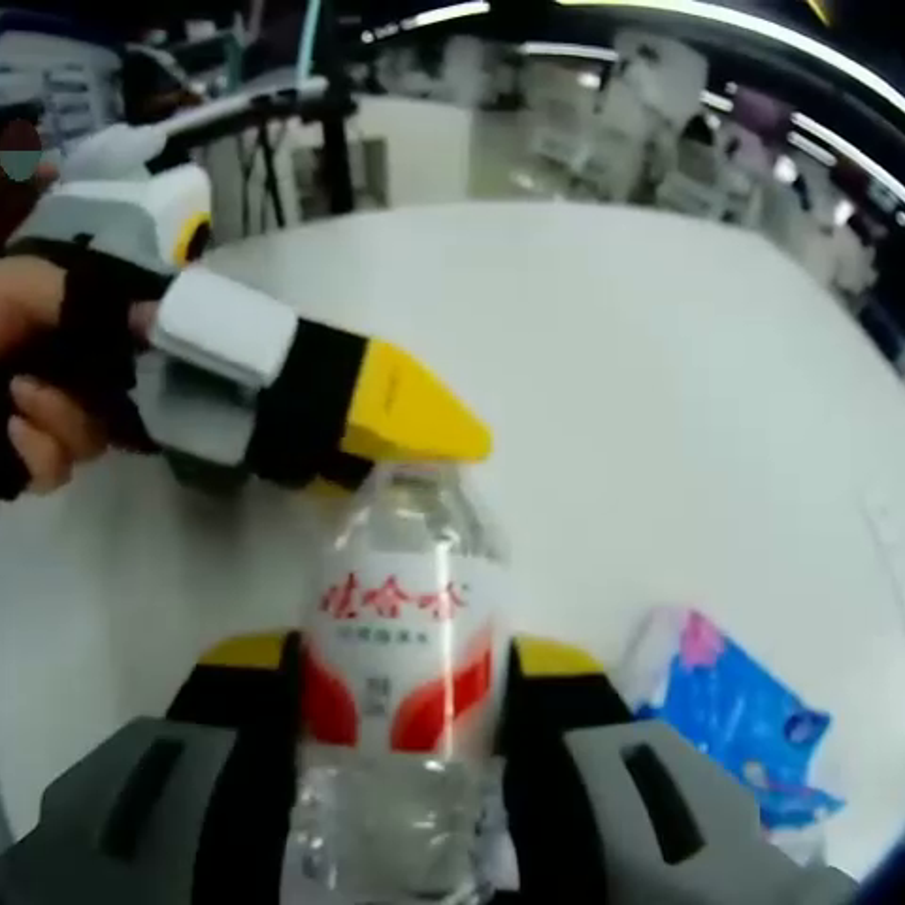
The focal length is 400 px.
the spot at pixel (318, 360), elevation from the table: 8.8 cm
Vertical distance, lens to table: 14.2 cm
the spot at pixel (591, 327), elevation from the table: 0.0 cm
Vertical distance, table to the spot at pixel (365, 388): 8.2 cm
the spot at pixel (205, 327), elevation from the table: 10.4 cm
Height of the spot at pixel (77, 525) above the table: 0.0 cm
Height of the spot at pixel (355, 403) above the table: 8.1 cm
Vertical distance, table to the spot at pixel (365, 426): 7.9 cm
